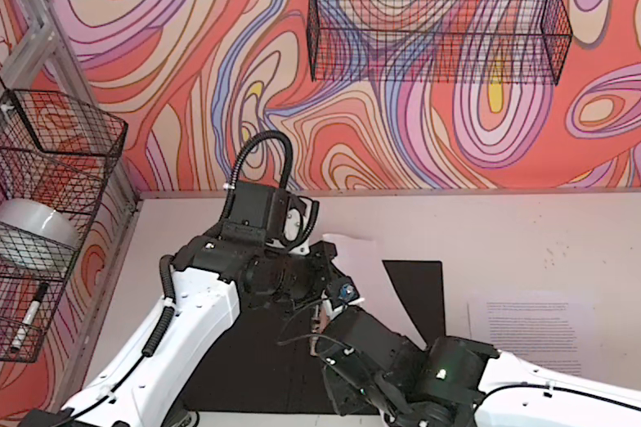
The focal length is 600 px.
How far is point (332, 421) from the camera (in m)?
0.925
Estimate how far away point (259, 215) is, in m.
0.657
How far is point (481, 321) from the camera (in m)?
1.036
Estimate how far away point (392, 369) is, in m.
0.566
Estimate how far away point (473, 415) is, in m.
0.525
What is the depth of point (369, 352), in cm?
55.4
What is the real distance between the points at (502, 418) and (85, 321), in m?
0.874
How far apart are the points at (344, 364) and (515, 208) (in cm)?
75.4
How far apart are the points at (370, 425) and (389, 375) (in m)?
0.388
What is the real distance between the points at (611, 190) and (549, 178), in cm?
14.4
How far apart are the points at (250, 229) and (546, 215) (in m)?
0.727
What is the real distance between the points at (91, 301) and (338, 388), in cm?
67.0
